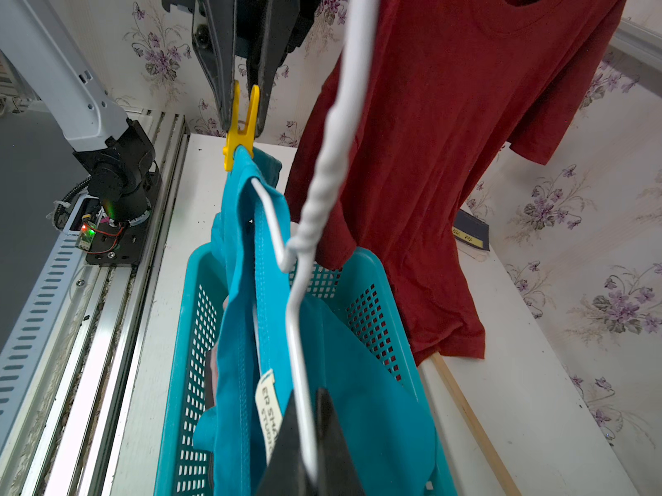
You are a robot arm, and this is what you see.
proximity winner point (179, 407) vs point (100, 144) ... point (179, 407)
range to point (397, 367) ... 0.345 m
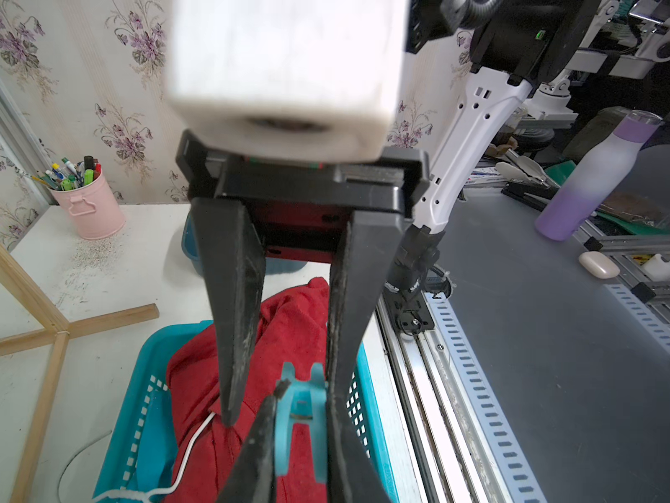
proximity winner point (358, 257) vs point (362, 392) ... point (358, 257)
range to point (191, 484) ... 0.215 m
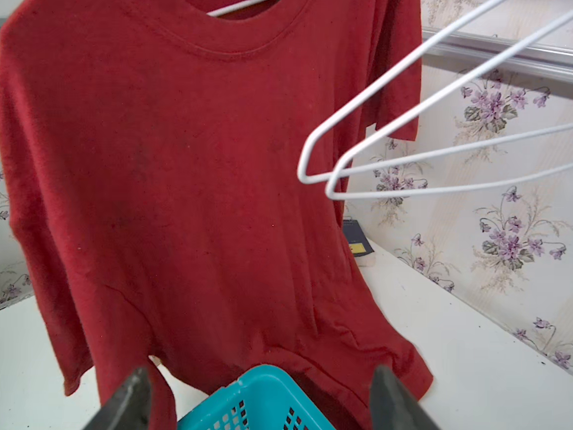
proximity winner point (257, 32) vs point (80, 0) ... point (80, 0)
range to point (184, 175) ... 0.261 m
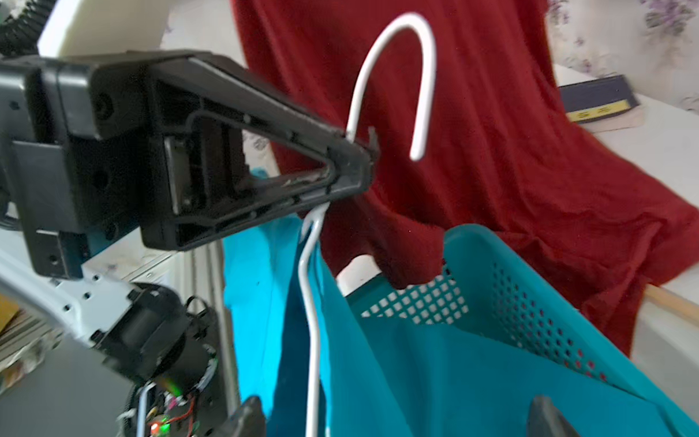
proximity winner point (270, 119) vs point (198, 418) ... point (270, 119)
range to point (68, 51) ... 0.132 m
